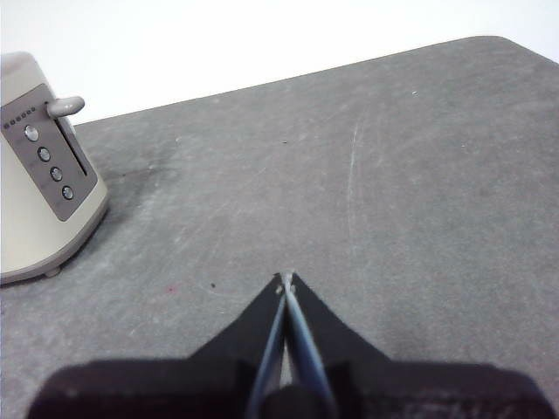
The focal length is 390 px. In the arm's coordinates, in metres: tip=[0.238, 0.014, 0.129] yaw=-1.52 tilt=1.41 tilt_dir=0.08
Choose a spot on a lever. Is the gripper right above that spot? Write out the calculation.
Lever: at (65, 106)
Where the gripper would land: below the picture
Gap right in the picture ≈ -0.201 m
Gap up in the picture ≈ 0.268 m
Picture right, in the arm's axes = (cos(yaw), sin(yaw)) = (cos(-1.52), sin(-1.52)) = (0.051, -0.999)
Picture up, in the arm's axes = (-sin(yaw), cos(yaw)) = (0.999, 0.051)
Move = gap right * picture right + gap up * picture up = -0.201 * (0.051, -0.999) + 0.268 * (0.999, 0.051) = (0.257, 0.214) m
Target = tip + move = (0.238, 0.014) + (0.257, 0.214) = (0.495, 0.228) m
Distance to move = sqrt(0.257^2 + 0.214^2) = 0.334 m
Lined up (within 0.02 m)? 0.334 >= 0.02, so no
